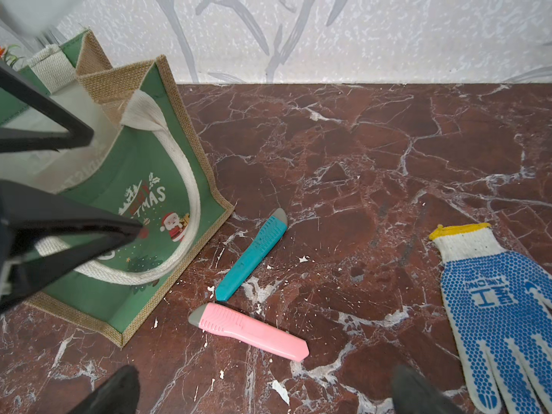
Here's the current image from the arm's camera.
Operator: Give the lateral move that would center the gripper on the blue-dotted work glove at (511,308). I need it in cm. Use signs: + is right.
Robot: +28.5
Operator: Along the viewing direction, how far away is the pouch at (142,166) (cm)?
Robot: 26.5
Operator: Robot self-check: advance 10 cm in gripper direction; still short of the blue-dotted work glove at (511,308)? Write 1 for yes and 0 for no.
Robot: 1
Operator: Does reaching the pouch at (142,166) mean moving the hand left or right?
Robot: left
